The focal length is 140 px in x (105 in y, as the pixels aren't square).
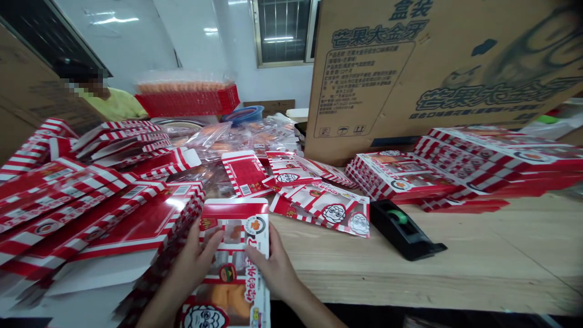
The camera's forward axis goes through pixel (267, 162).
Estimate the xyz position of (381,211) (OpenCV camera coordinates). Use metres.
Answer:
(0.283, 0.161, 0.356)

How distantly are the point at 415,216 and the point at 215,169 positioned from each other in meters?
0.662

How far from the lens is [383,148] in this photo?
1.675 ft

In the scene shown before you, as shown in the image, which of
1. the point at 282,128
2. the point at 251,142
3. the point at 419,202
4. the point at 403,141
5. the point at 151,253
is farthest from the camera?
the point at 282,128

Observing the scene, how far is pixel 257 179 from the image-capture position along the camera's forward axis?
47.8 centimetres

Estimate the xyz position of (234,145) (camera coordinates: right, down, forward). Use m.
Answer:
(-0.136, -0.097, 0.587)

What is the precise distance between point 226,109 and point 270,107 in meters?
1.301

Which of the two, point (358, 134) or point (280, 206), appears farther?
point (358, 134)

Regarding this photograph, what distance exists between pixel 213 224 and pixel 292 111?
1110 millimetres

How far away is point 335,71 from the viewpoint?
33.7 cm

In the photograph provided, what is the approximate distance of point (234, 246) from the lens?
0.803 ft

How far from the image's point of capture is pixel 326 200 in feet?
1.256

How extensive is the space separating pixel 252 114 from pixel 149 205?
81.2 cm

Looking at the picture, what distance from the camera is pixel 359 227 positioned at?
33.7 centimetres

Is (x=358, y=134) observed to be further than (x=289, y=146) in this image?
No

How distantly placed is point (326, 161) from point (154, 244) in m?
0.575

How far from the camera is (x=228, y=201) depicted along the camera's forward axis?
29.5 cm

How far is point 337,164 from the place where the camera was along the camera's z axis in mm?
592

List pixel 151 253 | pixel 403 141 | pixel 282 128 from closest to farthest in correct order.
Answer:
pixel 151 253
pixel 403 141
pixel 282 128

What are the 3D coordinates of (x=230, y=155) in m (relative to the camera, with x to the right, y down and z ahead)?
(-0.134, -0.037, 0.522)

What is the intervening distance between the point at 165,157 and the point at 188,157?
0.235 feet

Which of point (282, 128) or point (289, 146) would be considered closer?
point (289, 146)

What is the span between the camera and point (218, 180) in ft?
1.788
